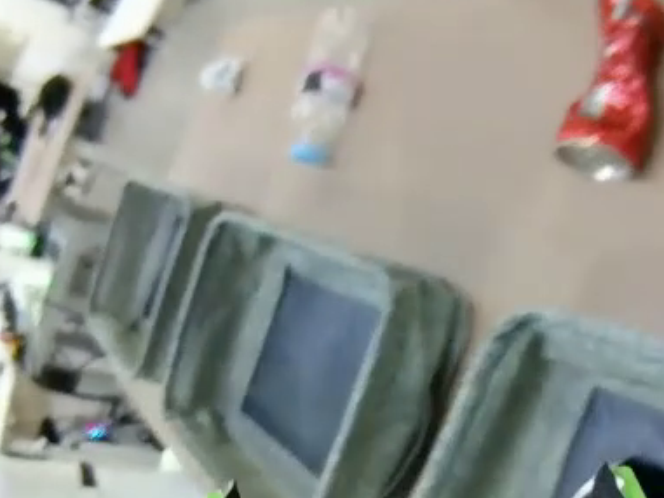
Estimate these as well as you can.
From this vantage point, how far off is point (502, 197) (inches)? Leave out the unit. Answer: 17.8
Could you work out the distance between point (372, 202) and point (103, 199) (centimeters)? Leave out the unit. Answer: 312.5
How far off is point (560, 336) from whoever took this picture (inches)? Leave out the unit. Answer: 12.2
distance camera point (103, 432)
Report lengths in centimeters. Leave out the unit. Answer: 253.9
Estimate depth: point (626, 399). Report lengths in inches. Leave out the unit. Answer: 12.6
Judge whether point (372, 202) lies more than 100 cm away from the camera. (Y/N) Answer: N.
